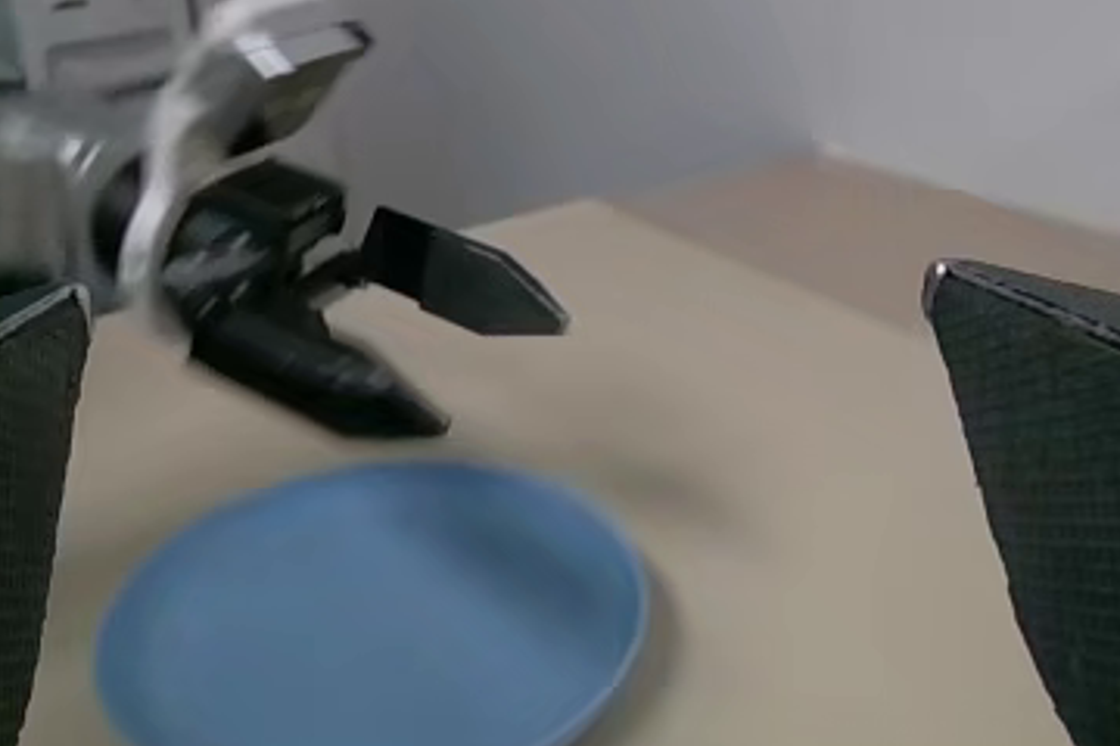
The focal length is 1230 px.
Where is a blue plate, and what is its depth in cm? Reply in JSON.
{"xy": [368, 644], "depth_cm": 42.8}
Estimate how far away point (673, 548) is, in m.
0.478
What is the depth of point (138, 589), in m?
0.442
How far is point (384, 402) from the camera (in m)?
0.368
